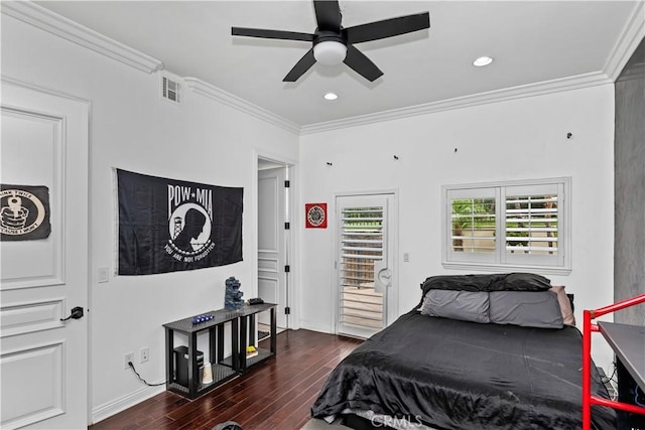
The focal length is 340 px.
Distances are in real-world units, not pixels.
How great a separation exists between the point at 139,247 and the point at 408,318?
2.56 m

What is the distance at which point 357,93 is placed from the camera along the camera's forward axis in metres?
3.77

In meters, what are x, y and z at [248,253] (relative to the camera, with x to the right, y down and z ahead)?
(-0.90, 0.47, 4.09)

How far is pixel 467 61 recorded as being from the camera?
3.05m

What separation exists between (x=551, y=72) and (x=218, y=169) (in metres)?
3.50

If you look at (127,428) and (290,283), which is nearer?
(127,428)

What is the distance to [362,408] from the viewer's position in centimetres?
231

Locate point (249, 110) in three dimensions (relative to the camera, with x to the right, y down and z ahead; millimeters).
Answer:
(-888, -1273, 4094)

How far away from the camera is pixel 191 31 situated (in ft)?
8.43

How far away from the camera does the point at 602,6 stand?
2.28 metres

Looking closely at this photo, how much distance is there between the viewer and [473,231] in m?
3.83

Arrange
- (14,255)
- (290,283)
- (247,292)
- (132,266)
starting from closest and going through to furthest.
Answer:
(14,255)
(132,266)
(247,292)
(290,283)

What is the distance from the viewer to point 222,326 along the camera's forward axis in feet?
11.9

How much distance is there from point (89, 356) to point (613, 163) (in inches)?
192

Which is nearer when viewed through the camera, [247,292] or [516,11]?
[516,11]

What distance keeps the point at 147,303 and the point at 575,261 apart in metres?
4.11

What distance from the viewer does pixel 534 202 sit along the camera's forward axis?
354 cm

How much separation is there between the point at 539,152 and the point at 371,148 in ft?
6.32

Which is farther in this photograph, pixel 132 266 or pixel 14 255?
pixel 132 266

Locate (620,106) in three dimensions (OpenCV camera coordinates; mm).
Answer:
(2703, -988, 3059)

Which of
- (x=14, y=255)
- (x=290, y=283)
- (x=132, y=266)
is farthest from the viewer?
(x=290, y=283)

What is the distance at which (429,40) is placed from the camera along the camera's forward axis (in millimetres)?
2703

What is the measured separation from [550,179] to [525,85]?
1026 millimetres
